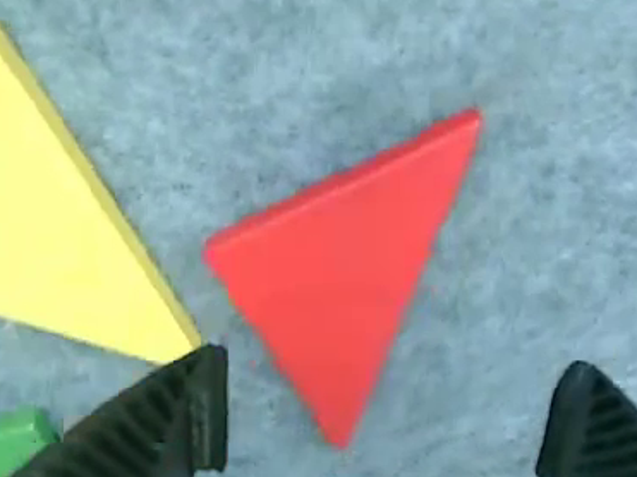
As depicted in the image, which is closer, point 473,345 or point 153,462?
point 153,462

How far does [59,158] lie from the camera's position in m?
0.161

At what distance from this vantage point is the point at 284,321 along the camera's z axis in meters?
0.180

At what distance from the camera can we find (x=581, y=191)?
17.6cm

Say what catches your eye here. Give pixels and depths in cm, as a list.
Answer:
- yellow triangle (35, 232): 16.9 cm
- red triangle (351, 265): 17.4 cm

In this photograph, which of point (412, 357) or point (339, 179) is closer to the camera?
point (339, 179)

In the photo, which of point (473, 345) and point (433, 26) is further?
point (473, 345)

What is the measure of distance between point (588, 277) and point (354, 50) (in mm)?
78

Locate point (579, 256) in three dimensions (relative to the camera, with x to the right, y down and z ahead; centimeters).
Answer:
(6.0, 0.4, 18.4)

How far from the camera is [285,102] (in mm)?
165

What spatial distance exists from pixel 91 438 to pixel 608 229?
129 mm

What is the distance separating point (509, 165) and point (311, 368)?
6.6 cm

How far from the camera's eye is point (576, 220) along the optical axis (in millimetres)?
180

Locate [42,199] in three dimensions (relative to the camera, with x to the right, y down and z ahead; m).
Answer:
(-0.060, -0.008, 0.165)

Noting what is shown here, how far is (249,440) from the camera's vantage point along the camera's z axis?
8.21 inches

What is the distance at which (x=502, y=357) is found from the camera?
0.198 metres

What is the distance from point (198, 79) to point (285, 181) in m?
0.030

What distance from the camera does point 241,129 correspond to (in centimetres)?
16.7
